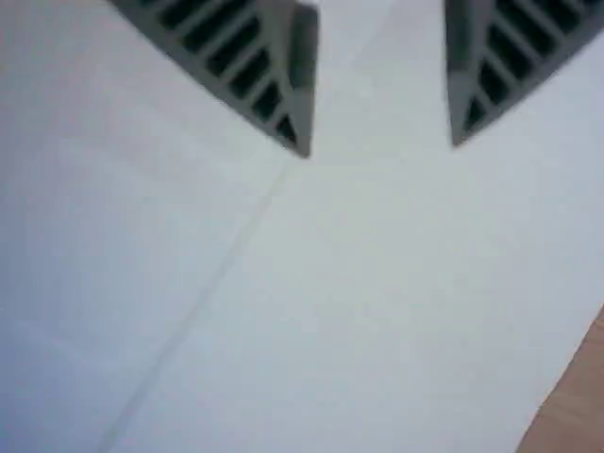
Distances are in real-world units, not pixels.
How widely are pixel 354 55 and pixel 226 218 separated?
0.131 meters

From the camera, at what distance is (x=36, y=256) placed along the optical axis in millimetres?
261

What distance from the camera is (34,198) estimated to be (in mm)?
261

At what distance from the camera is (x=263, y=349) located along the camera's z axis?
0.811 feet

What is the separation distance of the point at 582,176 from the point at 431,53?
0.117m

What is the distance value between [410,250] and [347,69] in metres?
0.121

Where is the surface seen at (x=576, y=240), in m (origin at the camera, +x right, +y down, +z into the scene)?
(0.159, 0.008, 0.247)

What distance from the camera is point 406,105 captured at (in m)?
0.267

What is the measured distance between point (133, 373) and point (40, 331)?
0.209ft

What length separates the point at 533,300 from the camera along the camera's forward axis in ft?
0.796

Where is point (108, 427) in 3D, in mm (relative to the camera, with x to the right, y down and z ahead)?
(-111, 115, 246)

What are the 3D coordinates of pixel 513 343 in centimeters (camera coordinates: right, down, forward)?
(11.8, 6.5, 23.9)

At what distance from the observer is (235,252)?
0.259 m

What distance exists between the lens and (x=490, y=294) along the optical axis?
0.801ft

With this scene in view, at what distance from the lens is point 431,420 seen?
234 mm

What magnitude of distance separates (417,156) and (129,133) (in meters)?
0.176

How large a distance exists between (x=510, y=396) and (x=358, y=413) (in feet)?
0.273

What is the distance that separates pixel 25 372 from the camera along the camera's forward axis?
0.254 meters
